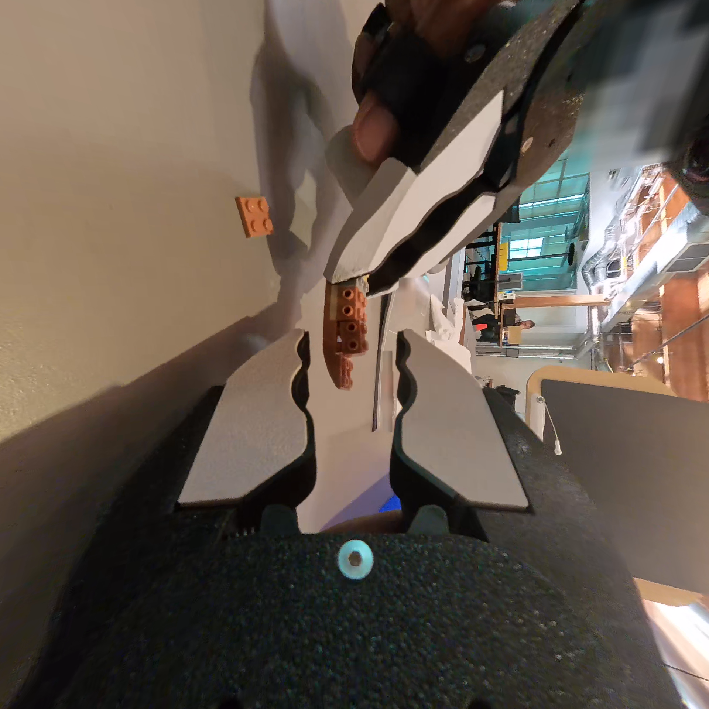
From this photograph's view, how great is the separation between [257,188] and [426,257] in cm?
8.9

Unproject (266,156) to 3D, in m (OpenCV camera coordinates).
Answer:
(-0.042, -0.095, 0.143)

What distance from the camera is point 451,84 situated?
3.94 inches

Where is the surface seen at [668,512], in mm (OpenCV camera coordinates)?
(487, 245, 461)

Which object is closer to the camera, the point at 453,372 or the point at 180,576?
the point at 180,576

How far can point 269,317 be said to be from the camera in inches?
5.86

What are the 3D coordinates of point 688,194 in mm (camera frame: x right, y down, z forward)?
(134, -64, 119)

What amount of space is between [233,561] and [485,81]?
14.7cm

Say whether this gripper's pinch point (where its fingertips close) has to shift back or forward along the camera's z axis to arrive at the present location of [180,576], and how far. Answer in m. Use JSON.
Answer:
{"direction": "back", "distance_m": 0.097}

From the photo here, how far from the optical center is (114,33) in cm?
8.8

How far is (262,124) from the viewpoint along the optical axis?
5.51 inches

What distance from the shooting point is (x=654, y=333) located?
180.69 inches

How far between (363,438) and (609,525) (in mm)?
482

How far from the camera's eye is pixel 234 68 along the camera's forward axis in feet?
0.410

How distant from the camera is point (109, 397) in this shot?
3.56 inches

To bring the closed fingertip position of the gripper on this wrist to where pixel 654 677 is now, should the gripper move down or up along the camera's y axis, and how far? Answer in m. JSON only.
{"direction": "down", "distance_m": 0.055}

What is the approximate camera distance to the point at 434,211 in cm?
15.2

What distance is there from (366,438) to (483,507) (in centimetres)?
20.4

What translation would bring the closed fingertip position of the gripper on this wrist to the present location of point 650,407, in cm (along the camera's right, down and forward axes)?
(50.9, 10.1, 36.7)

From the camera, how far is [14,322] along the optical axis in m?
0.072

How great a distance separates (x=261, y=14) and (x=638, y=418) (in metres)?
0.698

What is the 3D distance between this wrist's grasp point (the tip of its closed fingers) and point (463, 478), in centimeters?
8.9

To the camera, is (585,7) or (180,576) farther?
(585,7)

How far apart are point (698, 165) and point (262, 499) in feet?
0.607

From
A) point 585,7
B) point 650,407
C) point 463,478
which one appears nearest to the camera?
point 463,478

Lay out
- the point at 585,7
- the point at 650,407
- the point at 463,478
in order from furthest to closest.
the point at 650,407 → the point at 585,7 → the point at 463,478
